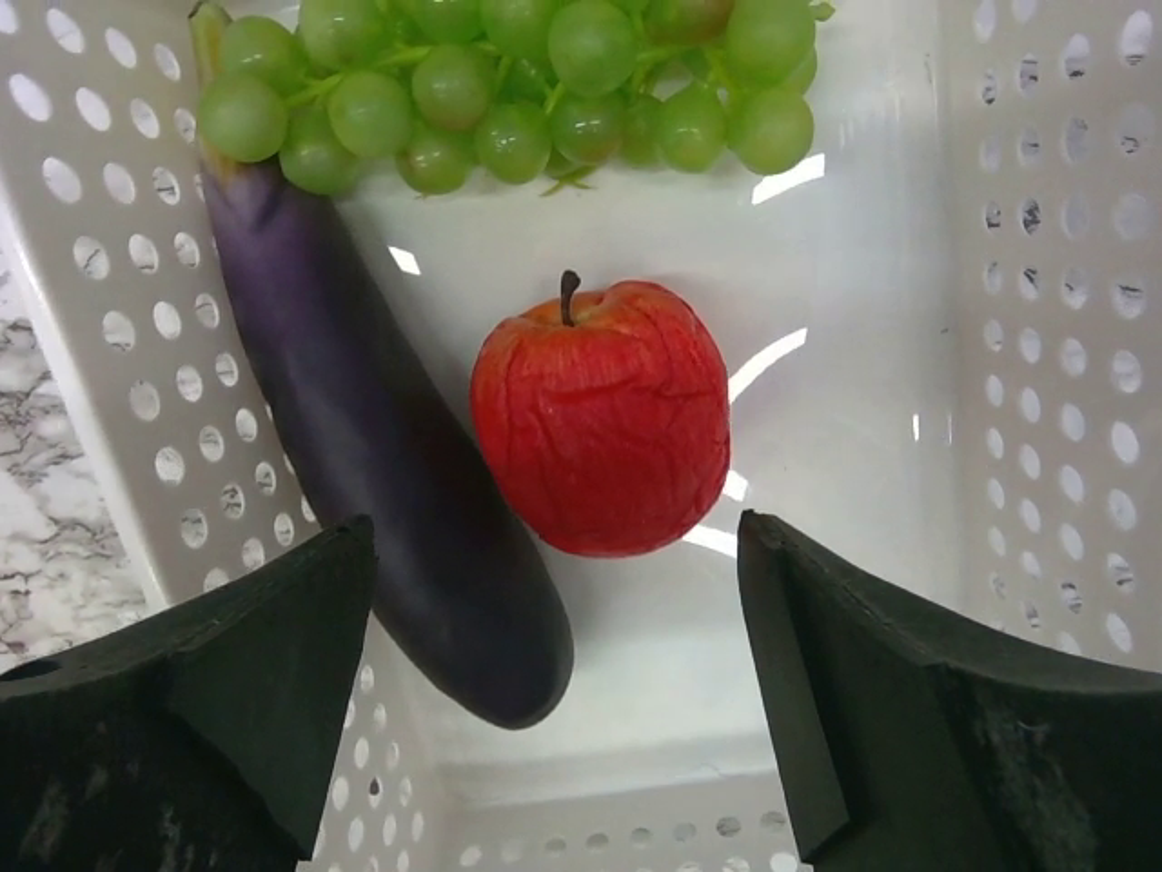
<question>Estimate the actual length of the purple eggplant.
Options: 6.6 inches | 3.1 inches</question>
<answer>6.6 inches</answer>
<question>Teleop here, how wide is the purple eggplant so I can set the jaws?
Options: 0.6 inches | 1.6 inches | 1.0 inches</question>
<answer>1.6 inches</answer>
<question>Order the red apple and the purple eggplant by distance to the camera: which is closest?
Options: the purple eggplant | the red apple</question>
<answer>the red apple</answer>
